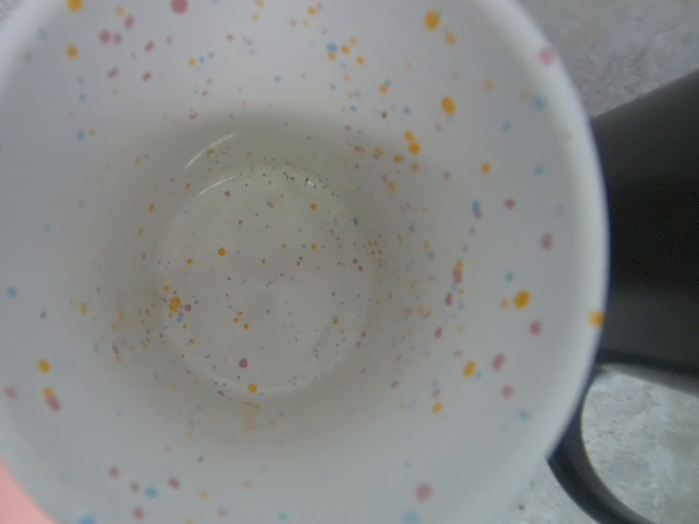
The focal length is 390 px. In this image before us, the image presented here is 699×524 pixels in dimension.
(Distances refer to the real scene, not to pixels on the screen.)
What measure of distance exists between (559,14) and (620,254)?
0.415 ft

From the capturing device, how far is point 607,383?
19.6 centimetres

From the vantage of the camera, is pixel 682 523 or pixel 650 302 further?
pixel 682 523

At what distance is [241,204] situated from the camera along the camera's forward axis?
13.0cm

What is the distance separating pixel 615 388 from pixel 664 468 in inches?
1.58

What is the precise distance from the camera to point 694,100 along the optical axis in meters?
0.104

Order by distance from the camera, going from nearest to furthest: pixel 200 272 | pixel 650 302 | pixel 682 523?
pixel 650 302 → pixel 200 272 → pixel 682 523

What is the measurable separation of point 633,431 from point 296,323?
6.34 inches

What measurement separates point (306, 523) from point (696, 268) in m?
0.088

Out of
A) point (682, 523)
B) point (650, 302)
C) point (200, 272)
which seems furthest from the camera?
point (682, 523)

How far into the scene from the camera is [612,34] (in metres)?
0.197

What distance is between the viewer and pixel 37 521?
0.135 meters

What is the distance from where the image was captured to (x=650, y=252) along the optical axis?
0.103 metres

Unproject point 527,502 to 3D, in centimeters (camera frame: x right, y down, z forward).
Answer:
(7.4, 9.9, 18.8)

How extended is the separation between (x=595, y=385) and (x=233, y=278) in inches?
6.43

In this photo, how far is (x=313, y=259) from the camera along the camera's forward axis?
0.441 ft

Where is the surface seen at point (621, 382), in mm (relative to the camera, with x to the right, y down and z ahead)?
(113, 50, 198)

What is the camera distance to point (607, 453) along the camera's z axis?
196 millimetres

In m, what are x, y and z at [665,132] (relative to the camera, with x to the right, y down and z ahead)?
(0.067, -0.026, 0.106)

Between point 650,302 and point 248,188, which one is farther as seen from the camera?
point 248,188

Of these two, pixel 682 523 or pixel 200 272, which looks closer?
pixel 200 272

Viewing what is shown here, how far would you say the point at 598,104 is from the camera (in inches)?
7.69

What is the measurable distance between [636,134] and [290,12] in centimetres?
9.2
